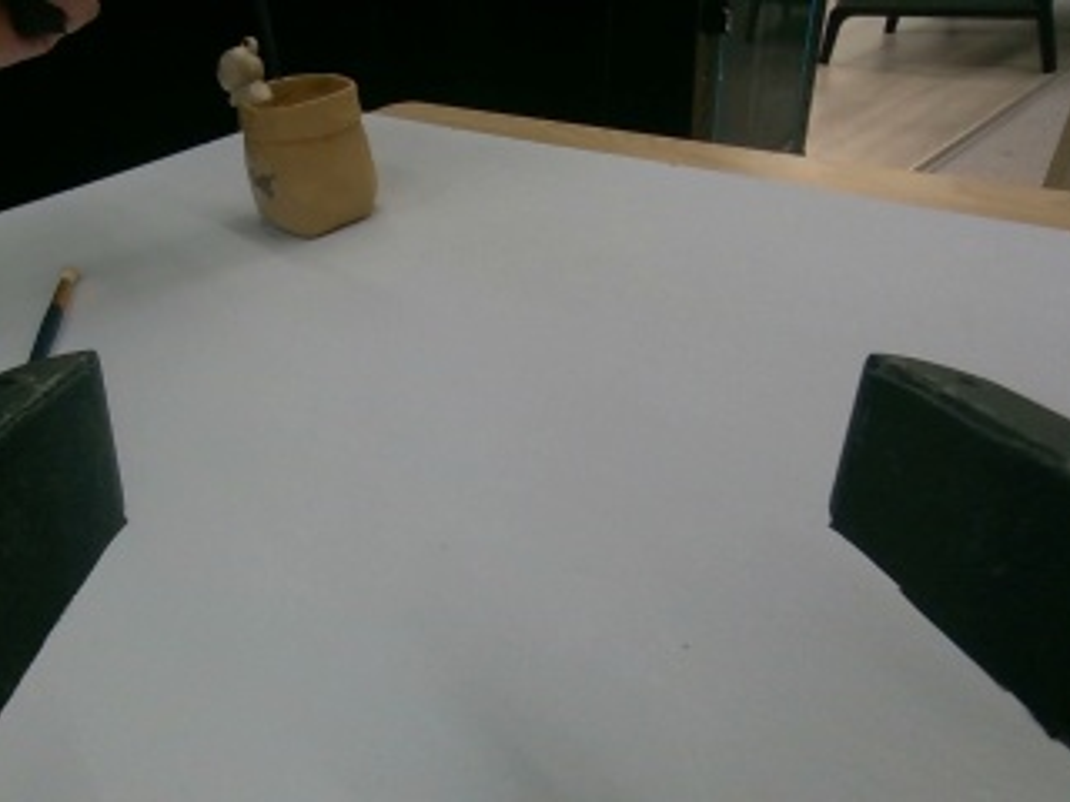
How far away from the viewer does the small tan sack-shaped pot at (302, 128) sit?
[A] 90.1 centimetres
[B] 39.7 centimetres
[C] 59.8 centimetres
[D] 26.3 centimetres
[B] 39.7 centimetres

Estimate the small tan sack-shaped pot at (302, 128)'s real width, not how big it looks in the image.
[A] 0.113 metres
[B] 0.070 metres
[B] 0.070 metres

